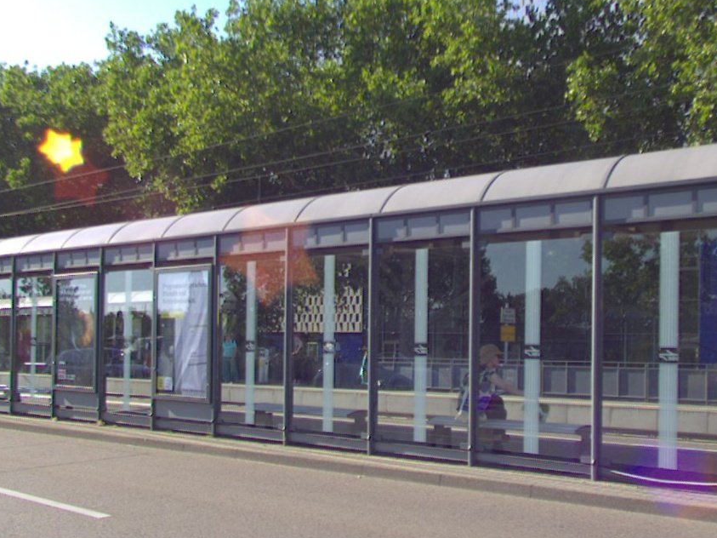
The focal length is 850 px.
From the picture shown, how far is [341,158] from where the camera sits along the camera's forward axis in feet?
124

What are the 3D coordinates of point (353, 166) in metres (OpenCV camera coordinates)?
(-0.18, -3.89, 33.87)

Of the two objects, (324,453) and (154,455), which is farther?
(154,455)

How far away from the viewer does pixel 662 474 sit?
8244 mm

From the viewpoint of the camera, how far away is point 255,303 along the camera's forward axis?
1114 centimetres

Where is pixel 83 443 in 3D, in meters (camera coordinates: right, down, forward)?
(-3.98, 2.45, 12.19)

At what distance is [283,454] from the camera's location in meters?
9.86

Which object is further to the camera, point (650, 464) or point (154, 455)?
point (154, 455)

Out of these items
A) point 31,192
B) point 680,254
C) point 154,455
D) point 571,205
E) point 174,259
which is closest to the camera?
point 680,254

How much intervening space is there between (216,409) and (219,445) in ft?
2.54

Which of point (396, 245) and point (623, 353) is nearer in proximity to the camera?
point (396, 245)

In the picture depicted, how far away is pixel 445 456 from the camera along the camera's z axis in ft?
29.4

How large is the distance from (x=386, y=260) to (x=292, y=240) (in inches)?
74.4

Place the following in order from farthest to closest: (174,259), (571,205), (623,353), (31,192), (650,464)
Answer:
(623,353)
(31,192)
(174,259)
(650,464)
(571,205)

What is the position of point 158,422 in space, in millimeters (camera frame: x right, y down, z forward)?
(-3259, 2432, 13718)

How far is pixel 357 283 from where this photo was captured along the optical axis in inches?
1699

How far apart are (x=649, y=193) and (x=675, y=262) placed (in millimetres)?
684

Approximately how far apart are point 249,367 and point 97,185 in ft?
154

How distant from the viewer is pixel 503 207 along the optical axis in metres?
8.72

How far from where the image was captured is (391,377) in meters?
25.5

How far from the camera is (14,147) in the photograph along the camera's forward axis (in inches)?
1933

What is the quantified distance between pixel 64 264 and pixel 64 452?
13.1 ft

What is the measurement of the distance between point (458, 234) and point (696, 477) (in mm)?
3331
